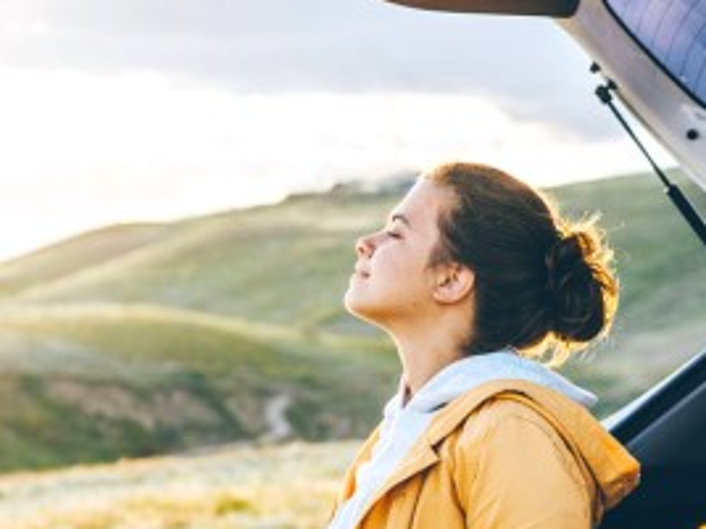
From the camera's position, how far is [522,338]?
3341 mm

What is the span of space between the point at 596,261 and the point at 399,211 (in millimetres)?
388

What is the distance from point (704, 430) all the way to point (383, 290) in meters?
1.32

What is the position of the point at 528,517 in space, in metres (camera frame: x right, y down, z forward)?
(0.27, 0.39, 2.73)

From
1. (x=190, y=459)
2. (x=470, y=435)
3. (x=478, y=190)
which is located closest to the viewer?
(x=470, y=435)

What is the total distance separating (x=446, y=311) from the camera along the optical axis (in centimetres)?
329

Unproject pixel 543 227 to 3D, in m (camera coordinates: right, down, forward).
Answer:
(0.36, -0.07, 3.32)

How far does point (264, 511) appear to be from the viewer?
58.9ft

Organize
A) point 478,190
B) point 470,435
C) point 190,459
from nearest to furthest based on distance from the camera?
point 470,435 < point 478,190 < point 190,459

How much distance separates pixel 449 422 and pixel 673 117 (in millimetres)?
1599

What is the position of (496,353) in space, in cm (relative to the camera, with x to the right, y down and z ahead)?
(26, 16, 317)

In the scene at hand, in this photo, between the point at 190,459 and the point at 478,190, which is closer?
the point at 478,190

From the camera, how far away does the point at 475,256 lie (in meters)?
3.27

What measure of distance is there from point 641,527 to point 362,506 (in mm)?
1449

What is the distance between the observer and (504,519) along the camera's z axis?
2.73 metres

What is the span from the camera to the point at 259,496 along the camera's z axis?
19.3 meters

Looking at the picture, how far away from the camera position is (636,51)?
4.10 metres

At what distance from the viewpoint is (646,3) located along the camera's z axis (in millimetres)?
3968

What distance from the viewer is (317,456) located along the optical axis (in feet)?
103

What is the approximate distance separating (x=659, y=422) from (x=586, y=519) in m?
1.46

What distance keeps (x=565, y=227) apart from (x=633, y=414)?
3.10 ft
